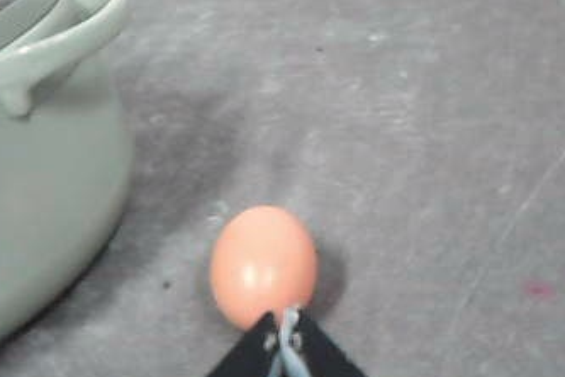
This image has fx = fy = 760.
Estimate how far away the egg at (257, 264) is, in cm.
30.0
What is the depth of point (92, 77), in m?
0.325
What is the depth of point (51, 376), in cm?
31.3
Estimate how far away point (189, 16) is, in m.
0.629
